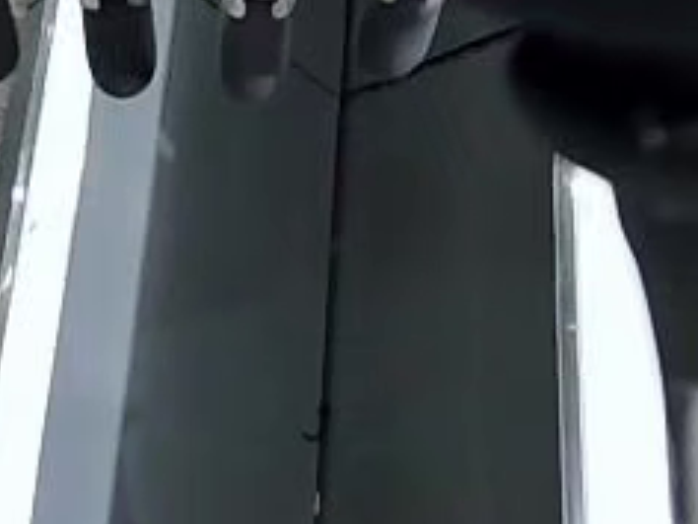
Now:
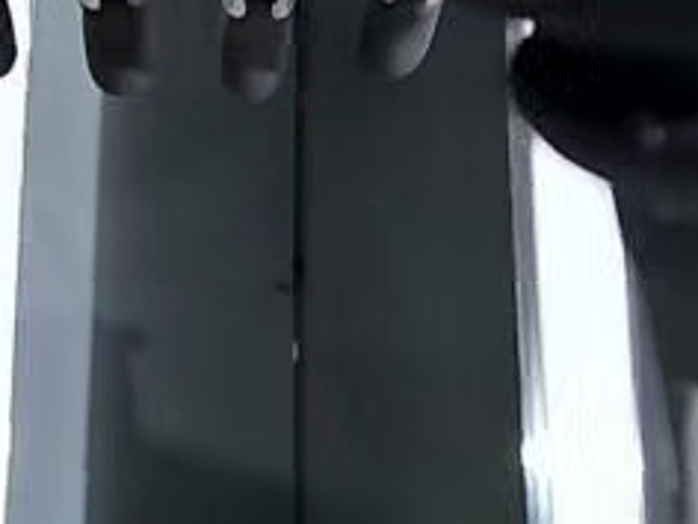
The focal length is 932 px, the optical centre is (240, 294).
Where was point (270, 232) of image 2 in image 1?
[297, 377]
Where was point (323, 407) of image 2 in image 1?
out of view
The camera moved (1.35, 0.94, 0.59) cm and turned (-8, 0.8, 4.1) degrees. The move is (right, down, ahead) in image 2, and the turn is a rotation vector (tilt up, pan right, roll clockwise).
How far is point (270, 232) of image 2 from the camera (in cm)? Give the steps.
In image 1: (297, 377)
Lens distortion: small
Without the rotation = (297, 377) rotated by (8, -0.8, -4.1) degrees = (285, 243)
Disparity in x = 285 - 270 = 15 px
Pixels from centre = 285 - 240 = 45 px
Depth = (focal length * move right - pixels from centre * move ahead) / disparity = (932 * 1.35 - 45 * 0.59) / 15 = (1258.2 - 26.55) / 15 = 1231.65 / 15 = 82.1 cm
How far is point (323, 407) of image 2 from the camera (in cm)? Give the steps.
In image 1: out of view, so can't triangulate
Depth by eye ≈ 80.4 cm
